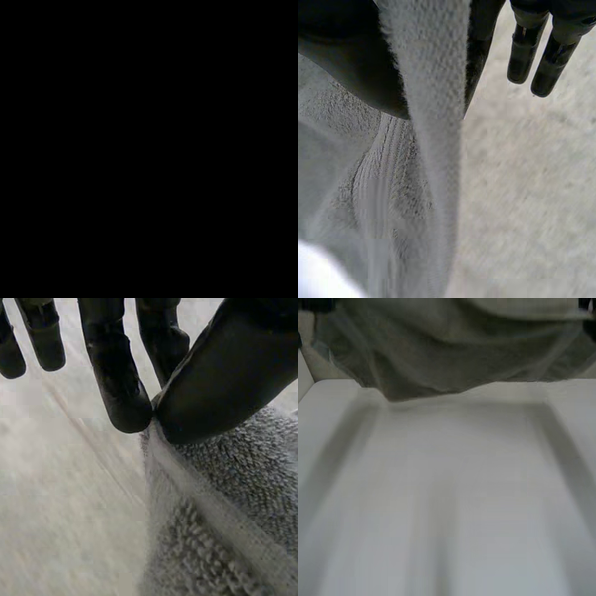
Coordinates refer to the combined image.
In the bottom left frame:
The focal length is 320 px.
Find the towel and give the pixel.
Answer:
(242, 570)

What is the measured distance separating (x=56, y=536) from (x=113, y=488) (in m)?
0.138

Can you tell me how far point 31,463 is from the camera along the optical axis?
23.86 inches

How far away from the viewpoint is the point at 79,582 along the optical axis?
1.677 feet

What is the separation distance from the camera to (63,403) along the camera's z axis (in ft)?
2.283

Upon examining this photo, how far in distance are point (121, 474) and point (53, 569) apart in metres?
0.215

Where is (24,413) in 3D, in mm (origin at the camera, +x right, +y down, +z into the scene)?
(-261, -70, 663)

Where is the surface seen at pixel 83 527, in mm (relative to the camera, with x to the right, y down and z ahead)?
(-118, 145, 562)

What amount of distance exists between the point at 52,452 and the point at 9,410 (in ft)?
0.446

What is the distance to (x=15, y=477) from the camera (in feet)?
1.912

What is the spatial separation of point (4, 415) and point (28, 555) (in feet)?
0.974

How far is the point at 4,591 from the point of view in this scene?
48.0 centimetres

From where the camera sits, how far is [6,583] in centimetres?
48.7

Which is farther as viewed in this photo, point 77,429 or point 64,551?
point 77,429

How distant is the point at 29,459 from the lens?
23.99 inches

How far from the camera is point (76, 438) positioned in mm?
657
